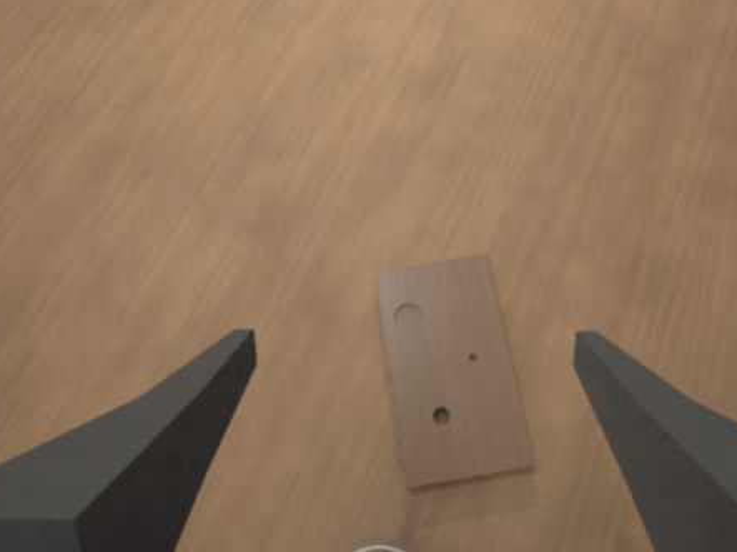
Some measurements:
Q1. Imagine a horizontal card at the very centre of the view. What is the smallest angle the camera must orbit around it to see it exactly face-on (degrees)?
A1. 16 degrees.

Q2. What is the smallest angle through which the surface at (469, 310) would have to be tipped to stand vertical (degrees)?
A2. 90 degrees.

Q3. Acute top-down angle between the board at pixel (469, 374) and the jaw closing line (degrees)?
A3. 80 degrees.

